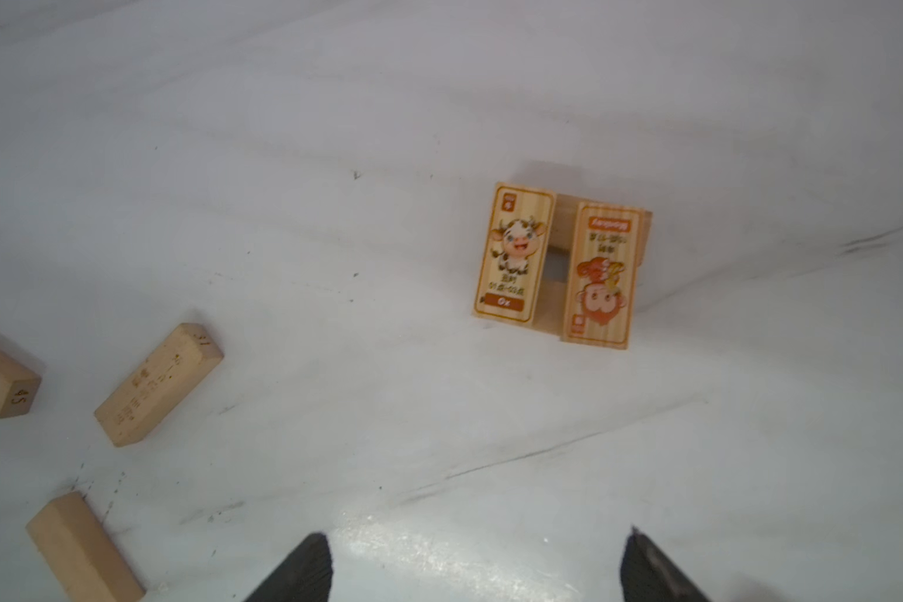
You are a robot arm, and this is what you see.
Could you estimate how far the monkey block near (181, 361) is from the camera?
Answer:
About 220 millimeters.
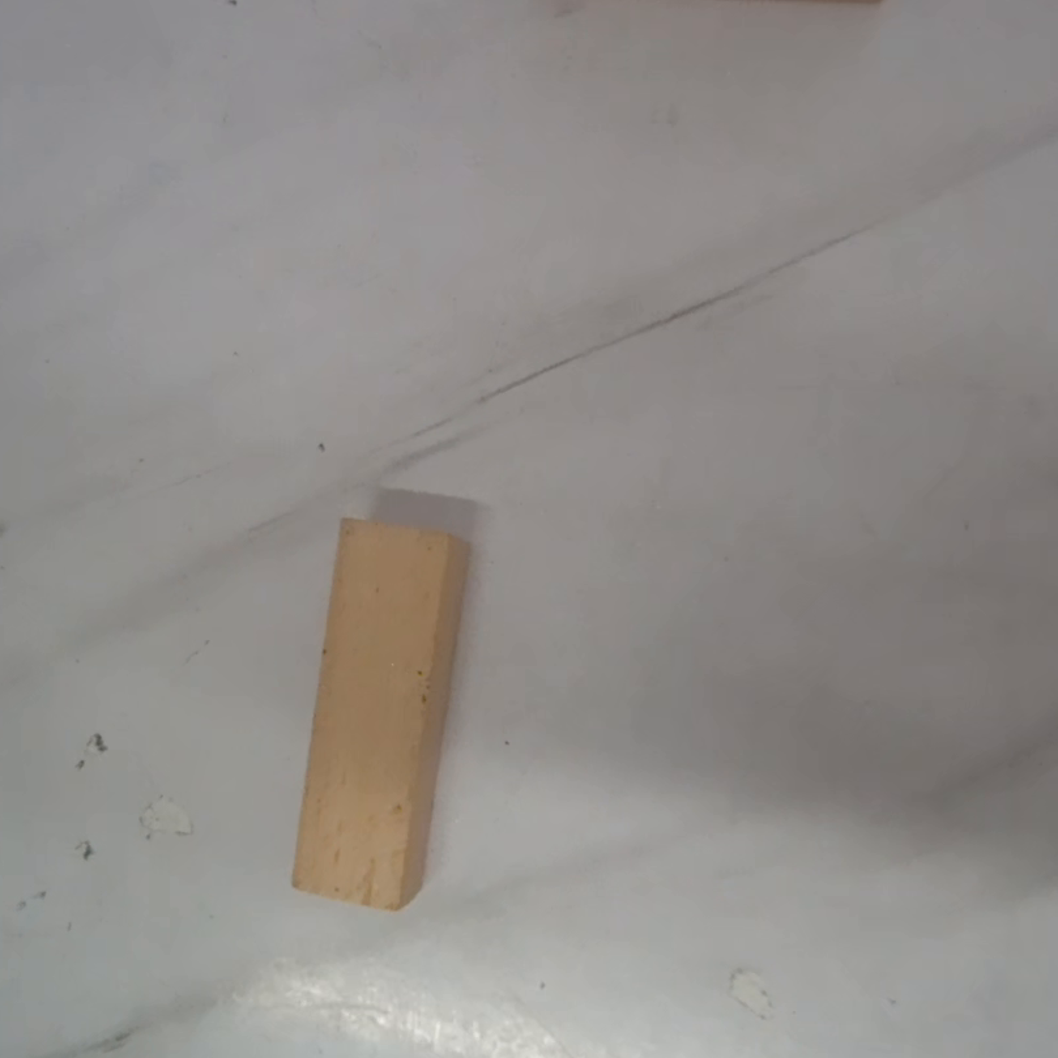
Could you estimate how far the wood block near (392, 602) is from the camera?
Answer:
About 184 millimeters.
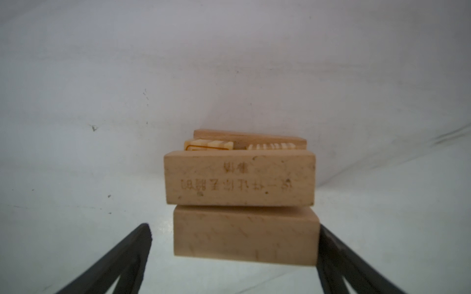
Could you estimate how far the plain tan wooden bar near (242, 139) is from the camera?
Answer:
About 110 millimeters.
